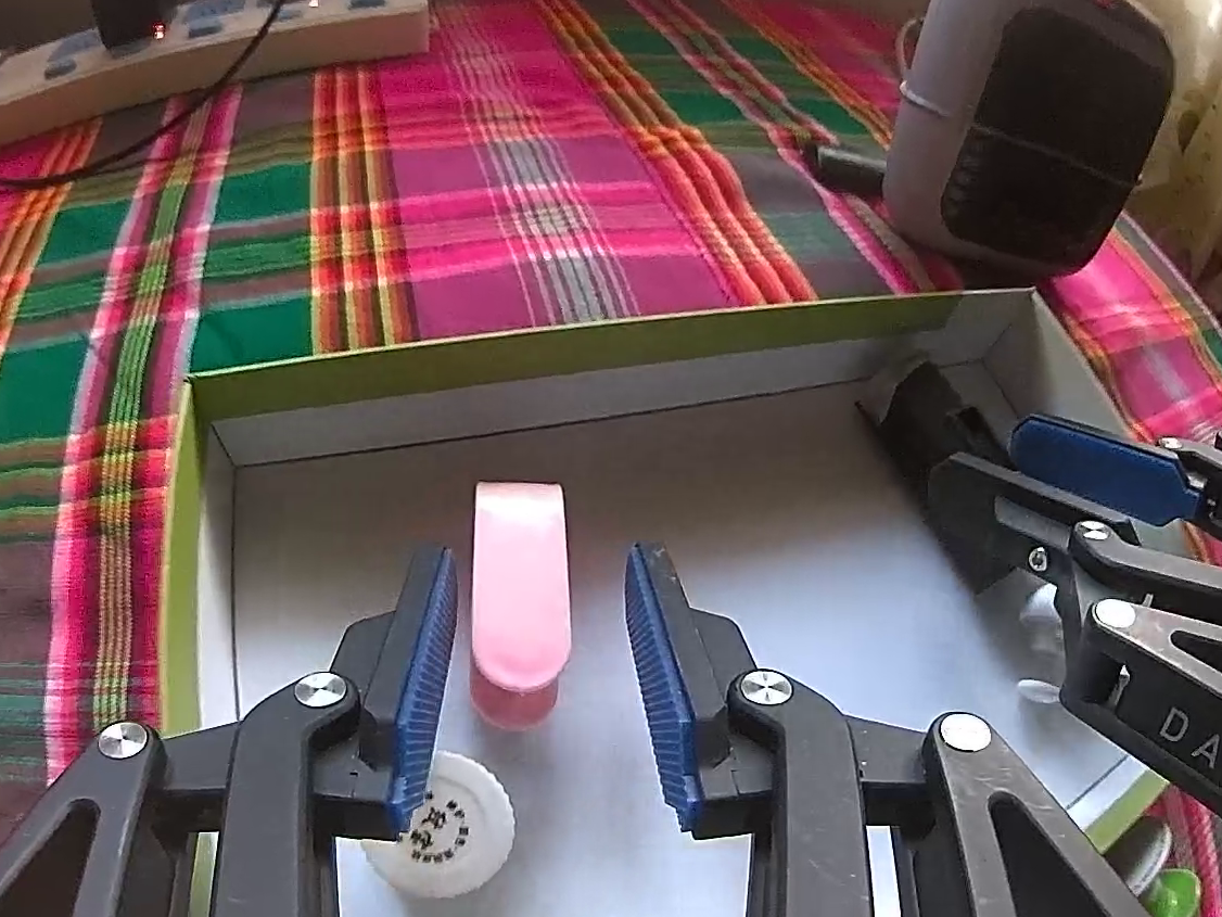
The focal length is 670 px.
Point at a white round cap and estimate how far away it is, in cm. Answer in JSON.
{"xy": [458, 840], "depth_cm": 9.2}
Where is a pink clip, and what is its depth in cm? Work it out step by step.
Position in the image: (518, 522)
Endpoints: (471, 606), (569, 606)
Apparent size = 569 - 471 = 98 px
True size ≈ 1.7 cm
Depth = focal length × true size / apparent size = 670 × 1.7 / 98 = 11.6 cm
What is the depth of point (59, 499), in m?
0.142
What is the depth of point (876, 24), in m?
0.432
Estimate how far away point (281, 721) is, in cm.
7.1
